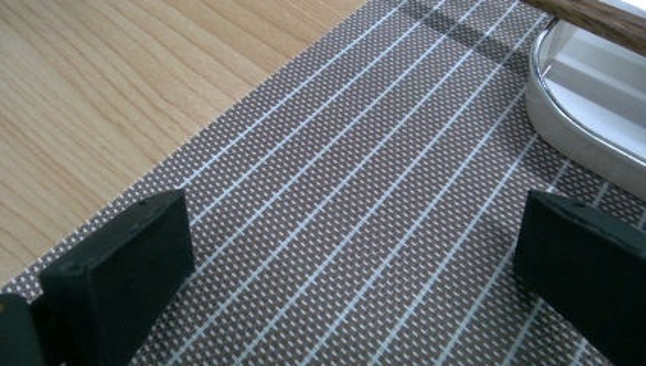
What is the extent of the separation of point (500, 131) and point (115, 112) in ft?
0.458

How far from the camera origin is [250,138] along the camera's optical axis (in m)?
0.116

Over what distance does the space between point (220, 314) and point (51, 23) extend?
0.150 m

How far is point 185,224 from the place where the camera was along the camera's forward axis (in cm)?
7.9

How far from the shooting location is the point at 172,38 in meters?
0.139

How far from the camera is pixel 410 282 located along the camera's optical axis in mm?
93

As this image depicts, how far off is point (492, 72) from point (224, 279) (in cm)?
12.2

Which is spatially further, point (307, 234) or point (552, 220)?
point (307, 234)

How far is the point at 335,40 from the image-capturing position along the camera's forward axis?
13.7 centimetres

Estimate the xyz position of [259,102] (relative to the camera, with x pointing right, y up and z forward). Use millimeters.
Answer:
(-23, 29, 123)

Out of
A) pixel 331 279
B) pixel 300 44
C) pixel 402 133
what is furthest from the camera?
pixel 300 44

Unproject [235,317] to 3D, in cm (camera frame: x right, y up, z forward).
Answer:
(-2.3, -3.7, 8.9)

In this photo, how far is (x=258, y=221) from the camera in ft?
0.332

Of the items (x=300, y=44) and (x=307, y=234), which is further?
(x=300, y=44)

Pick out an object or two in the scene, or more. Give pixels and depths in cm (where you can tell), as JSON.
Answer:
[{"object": "white dish", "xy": [585, 115]}, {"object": "chopstick", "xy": [585, 16], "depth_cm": 10.9}]

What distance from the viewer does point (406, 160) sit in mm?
111

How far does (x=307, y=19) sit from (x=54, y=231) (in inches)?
4.82

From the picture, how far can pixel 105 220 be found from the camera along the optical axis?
0.102m
